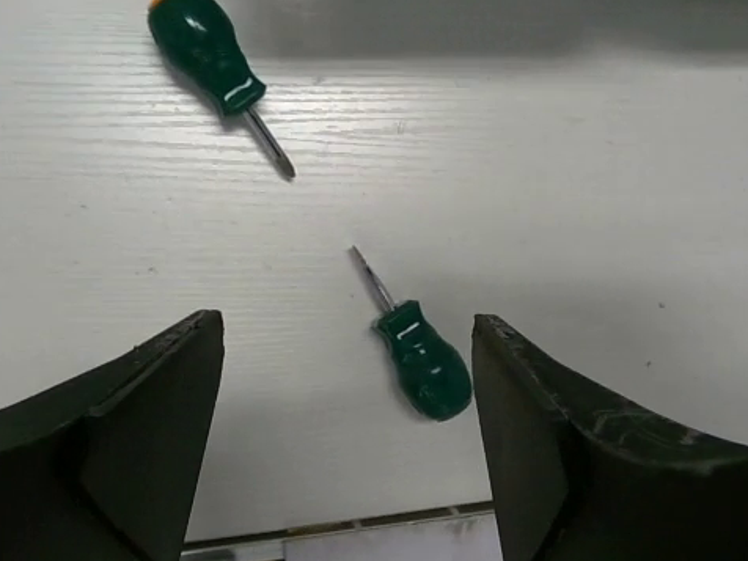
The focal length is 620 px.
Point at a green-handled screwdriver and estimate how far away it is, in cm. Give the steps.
Location: (421, 362)
Endpoints: (355, 247), (456, 416)
Span in the image = sqrt((456 - 355)^2 + (416 - 247)^2) = 197 px
Actual span: about 9.7 cm
Distance = focal length * actual span / span in the image = 620 * 9.7 / 197 = 30.5 cm
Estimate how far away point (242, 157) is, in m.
0.302
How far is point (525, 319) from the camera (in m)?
0.341
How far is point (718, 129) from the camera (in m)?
0.369
